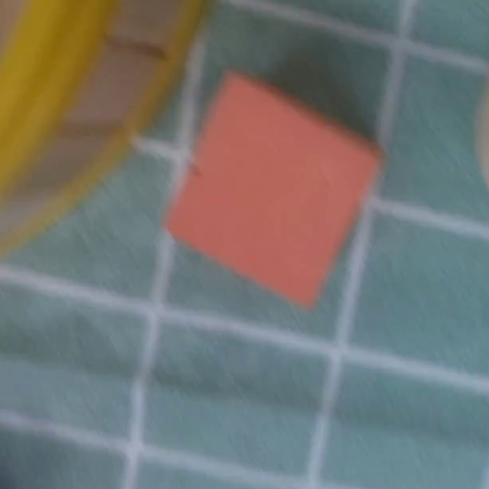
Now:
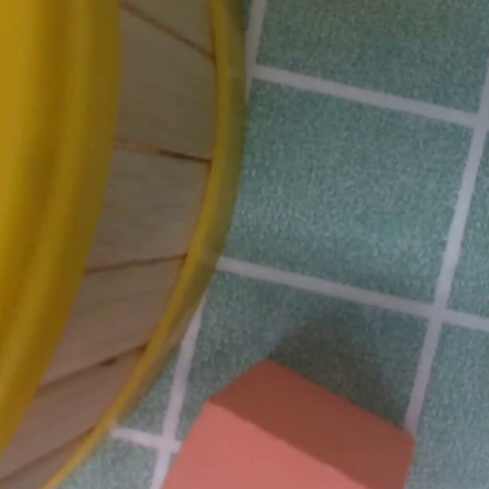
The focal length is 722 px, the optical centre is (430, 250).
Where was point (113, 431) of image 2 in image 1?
[135, 143]
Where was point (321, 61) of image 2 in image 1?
out of view
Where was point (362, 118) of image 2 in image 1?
out of view
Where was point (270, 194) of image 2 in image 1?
out of view
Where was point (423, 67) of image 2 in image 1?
out of view
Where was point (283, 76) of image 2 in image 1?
out of view
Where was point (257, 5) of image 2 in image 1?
out of view
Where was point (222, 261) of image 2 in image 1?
out of view
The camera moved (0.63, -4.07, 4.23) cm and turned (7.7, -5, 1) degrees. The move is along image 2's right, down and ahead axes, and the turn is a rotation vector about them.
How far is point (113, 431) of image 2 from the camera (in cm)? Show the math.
In image 1: (135, 143)
Lens distortion: small
Without the rotation = (135, 143) rotated by (-7.7, 5, -1) degrees = (208, 247)
Shift in y = 247 − 431 = -184 px
Pixels from centre = 247 − 250 = -3 px
Depth = (focal length × move down − pixels from centre × move ahead) / shift = (722 × (-4.07) − (-3) × 4.23) / (-184) = (-2938.54 − (-12.69)) / (-184) = -2925.85 / (-184) = 15.9 cm
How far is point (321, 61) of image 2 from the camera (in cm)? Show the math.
In image 1: out of view, so can't triangulate
Depth ≈ 14.6 cm
